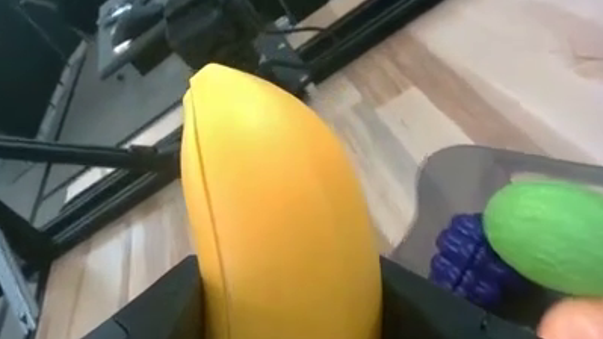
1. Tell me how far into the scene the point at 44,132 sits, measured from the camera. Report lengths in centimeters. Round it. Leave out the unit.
391
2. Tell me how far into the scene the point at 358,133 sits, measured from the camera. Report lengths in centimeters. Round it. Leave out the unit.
48
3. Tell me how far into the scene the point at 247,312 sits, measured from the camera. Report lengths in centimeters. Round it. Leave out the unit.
8
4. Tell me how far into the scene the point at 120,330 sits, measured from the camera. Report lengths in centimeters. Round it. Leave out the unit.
7
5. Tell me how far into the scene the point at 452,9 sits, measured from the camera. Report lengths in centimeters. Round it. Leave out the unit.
55
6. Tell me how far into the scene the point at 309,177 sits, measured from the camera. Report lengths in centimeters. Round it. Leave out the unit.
9
